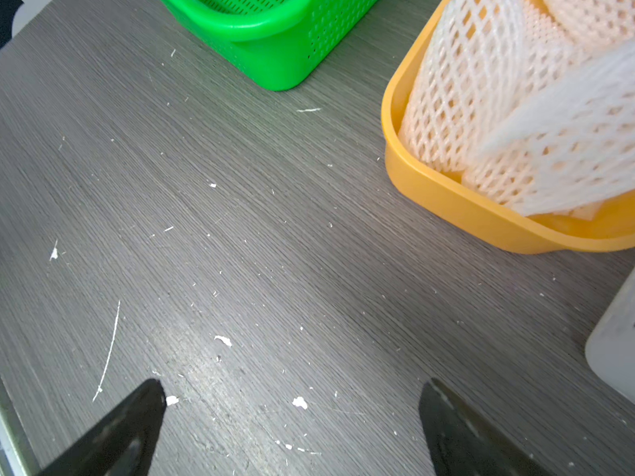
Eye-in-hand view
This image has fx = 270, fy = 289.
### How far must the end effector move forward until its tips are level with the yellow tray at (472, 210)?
About 9.3 cm.

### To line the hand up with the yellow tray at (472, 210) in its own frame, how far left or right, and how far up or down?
It's 10.7 cm to the right and 2.7 cm up in the gripper's frame.

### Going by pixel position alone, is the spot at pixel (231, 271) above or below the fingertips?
In the image, the spot at pixel (231, 271) is above the fingertips.

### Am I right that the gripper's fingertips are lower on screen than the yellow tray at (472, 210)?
Yes.

